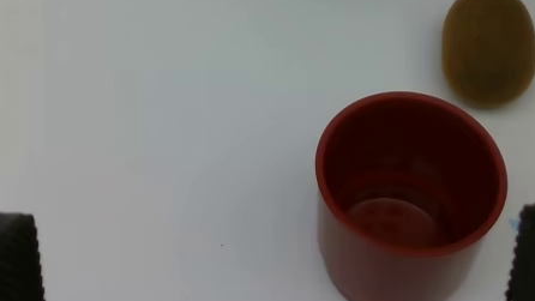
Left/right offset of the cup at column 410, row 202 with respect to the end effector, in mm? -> 82 millimeters right
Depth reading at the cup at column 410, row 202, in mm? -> 399 millimeters
